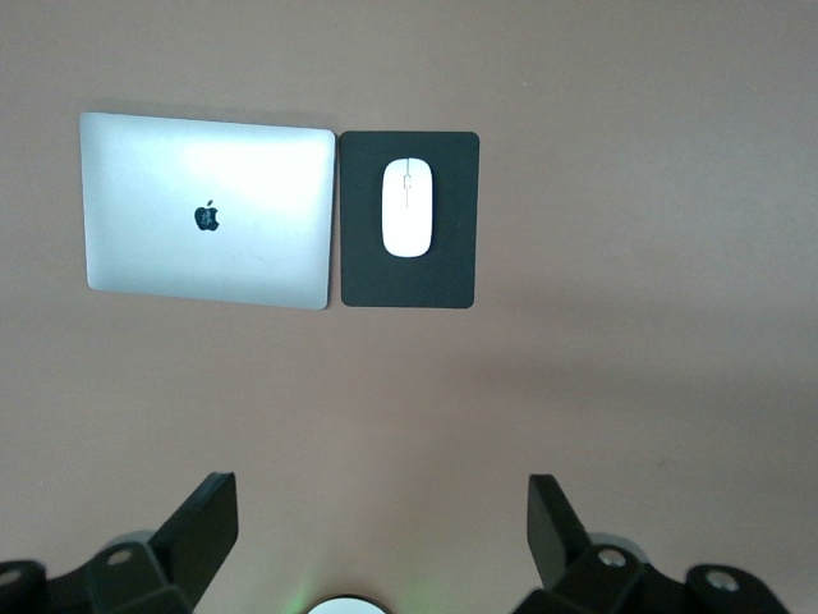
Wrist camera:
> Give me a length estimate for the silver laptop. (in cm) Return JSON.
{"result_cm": 30.3}
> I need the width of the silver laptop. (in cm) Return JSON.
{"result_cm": 20.8}
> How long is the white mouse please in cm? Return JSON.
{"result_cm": 11.2}
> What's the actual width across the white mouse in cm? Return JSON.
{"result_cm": 5.8}
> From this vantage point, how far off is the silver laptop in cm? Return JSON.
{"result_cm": 58.8}
